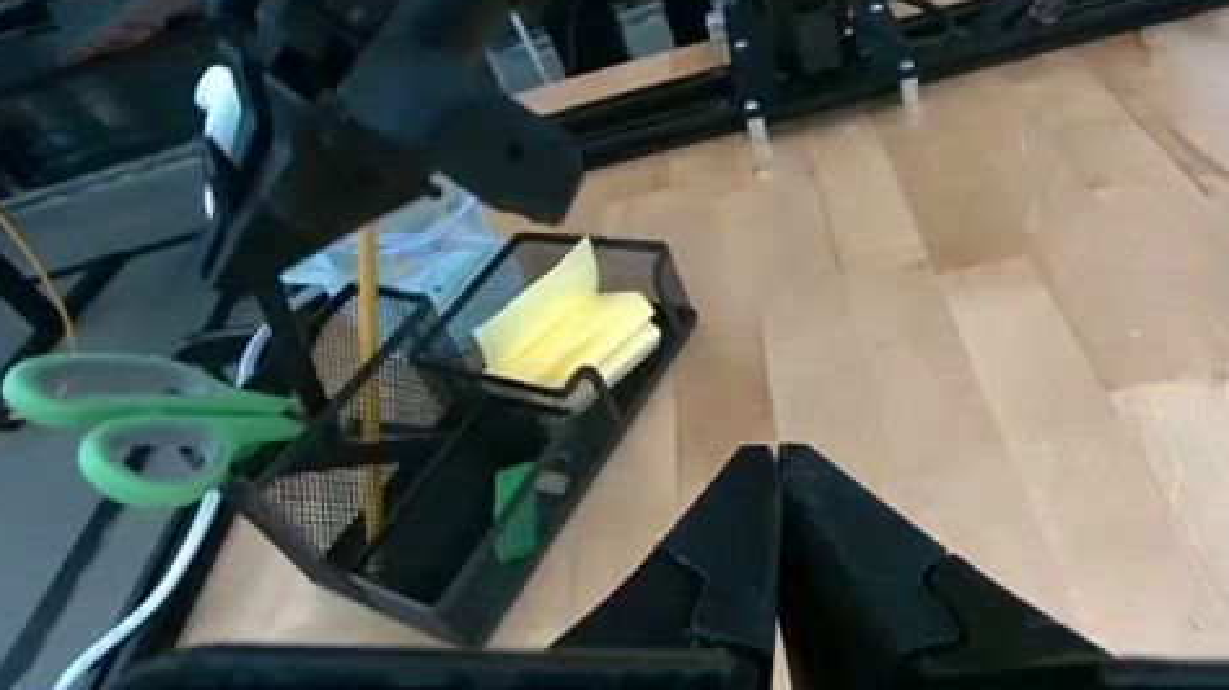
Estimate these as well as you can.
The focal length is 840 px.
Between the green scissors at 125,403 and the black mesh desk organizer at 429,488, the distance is 0.124 metres.
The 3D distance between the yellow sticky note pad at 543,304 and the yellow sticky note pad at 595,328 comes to 0.028 metres.
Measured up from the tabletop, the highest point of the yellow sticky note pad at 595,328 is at 0.045 metres.
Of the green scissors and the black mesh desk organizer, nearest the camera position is the green scissors.
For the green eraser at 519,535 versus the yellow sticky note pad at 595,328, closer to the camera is the green eraser.
